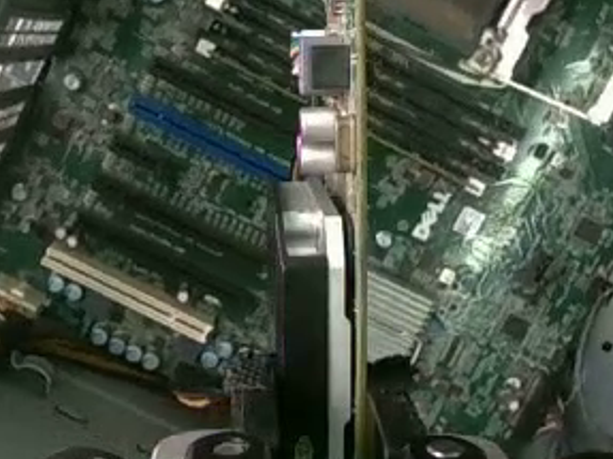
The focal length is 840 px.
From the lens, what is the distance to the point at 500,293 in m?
0.419

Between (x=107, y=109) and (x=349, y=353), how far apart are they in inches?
10.94

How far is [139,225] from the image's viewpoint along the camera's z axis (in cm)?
40.2

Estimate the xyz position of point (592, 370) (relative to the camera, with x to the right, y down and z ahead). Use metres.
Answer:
(0.144, 0.070, 0.438)

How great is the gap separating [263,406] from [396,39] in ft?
0.927

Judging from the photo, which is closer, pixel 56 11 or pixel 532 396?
pixel 56 11

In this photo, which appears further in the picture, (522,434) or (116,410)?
(522,434)

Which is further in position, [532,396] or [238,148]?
[532,396]

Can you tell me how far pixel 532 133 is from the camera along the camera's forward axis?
0.401m

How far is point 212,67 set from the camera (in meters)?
0.385

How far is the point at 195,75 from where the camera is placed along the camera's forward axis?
384 millimetres

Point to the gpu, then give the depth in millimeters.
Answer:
(319, 257), 138 millimeters

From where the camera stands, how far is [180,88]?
38.0 centimetres

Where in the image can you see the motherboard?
(167, 41)

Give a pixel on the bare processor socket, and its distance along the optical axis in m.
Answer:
[509, 3], 0.381 m

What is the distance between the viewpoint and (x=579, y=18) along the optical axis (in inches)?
15.36

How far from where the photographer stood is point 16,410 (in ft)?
1.126

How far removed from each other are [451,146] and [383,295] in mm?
78

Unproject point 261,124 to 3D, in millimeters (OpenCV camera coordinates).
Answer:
(-21, -49, 389)

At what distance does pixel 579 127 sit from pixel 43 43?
250 millimetres
